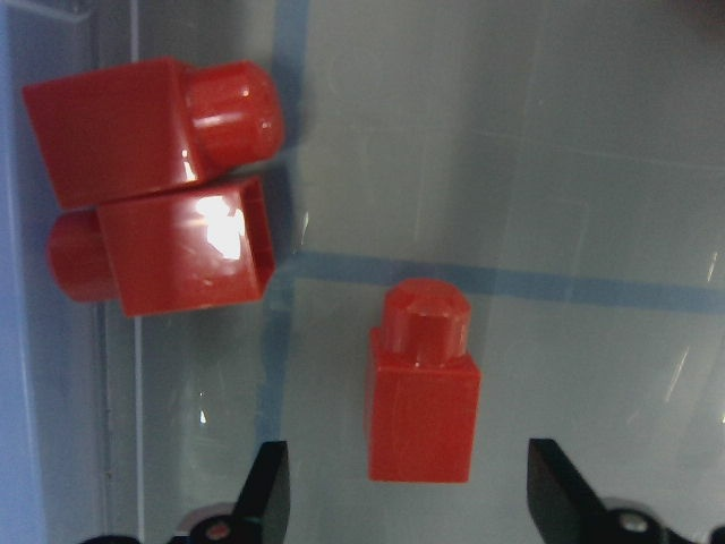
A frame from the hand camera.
What does the red block at x=421, y=390 measure across in millimetres? Roughly is fine.
About 32 millimeters
Measure longest side of the red block at x=421, y=390. (Unit: millimetres) Roughly is fine.
About 62 millimeters
